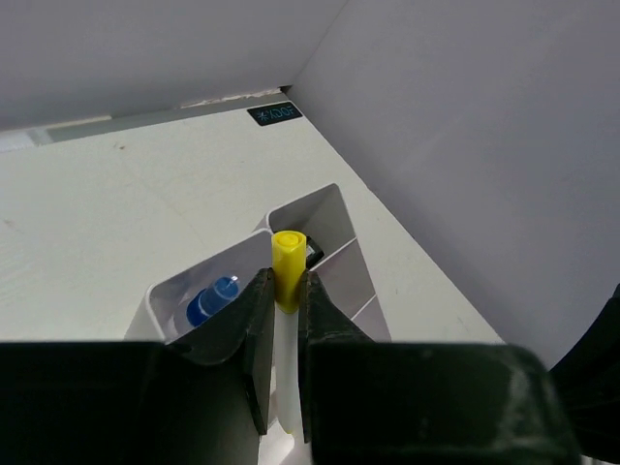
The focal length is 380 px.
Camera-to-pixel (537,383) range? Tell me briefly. Roughly 3.1 cm from the viewpoint.
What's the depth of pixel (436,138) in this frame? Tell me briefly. The depth is 56.6 cm.
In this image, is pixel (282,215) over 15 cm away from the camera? Yes
